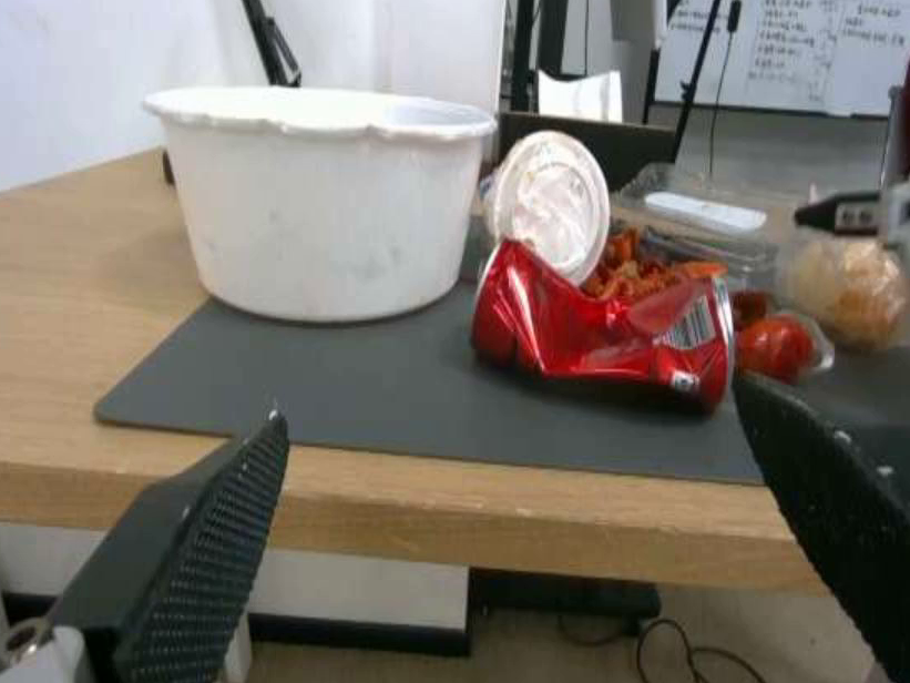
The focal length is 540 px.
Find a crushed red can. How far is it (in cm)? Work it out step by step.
Position in the image: (671, 339)
Edges: (477, 296), (733, 348)
Size in pixels = √((733 - 477)² + (348 - 296)²) = 261 px
Physical size ≈ 13.3 cm
Depth = focal length · physical size / size in pixels = 540 · 13.3 / 261 = 27.5 cm
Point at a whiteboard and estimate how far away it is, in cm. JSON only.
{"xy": [829, 32], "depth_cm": 245.6}
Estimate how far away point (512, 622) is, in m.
1.215
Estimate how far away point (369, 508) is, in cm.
22.3
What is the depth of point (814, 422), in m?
0.092
